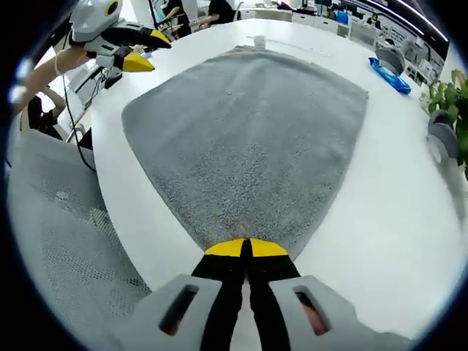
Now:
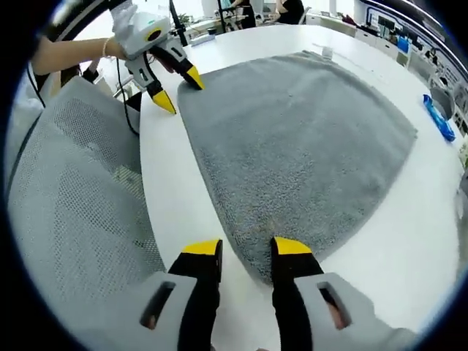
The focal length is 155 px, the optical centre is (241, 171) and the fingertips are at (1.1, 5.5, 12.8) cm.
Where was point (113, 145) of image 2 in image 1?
[78, 189]
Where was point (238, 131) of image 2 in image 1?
[186, 144]
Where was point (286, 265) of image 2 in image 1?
[260, 268]
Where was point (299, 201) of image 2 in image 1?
[261, 196]
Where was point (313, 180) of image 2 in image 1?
[269, 170]
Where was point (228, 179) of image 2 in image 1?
[188, 196]
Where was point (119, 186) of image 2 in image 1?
[98, 230]
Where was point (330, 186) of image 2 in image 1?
[290, 170]
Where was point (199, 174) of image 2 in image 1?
[160, 198]
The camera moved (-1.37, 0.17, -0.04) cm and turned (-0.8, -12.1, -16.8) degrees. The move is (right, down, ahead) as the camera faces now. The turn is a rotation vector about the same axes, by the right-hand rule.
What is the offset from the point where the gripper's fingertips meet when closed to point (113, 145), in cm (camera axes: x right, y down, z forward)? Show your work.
Match in image 1: (78, 189)
Lens distortion: too large to triangulate
Depth ≈ 18.3 cm
Right of the camera ≈ -20.5 cm
Down from the camera ≈ -4.1 cm
Offset = (right, down, depth) − fingertips = (-20.5, -4.1, 18.3) − (1.1, 5.5, 12.8) = (-21.6, -9.6, 5.5) cm
If I closed now, would that point be between the fingertips? no
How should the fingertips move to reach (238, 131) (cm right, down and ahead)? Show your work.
Match in image 1: (186, 144)
Lens distortion: too large to triangulate
Depth ≈ 18.6 cm
Right of the camera = (x − centre x) × depth ÷ focal length = (238 − 241) × 18.6 ÷ 155 = -0.4 cm
Down from the camera = (y − centre y) × depth ÷ focal length = (131 − 171) × 18.6 ÷ 155 = -4.8 cm
Offset = (right, down, depth) − fingertips = (-0.4, -4.8, 18.6) − (1.1, 5.5, 12.8) = (-1.5, -10.3, 5.8) cm
If I closed now, would that point be between the fingertips? no
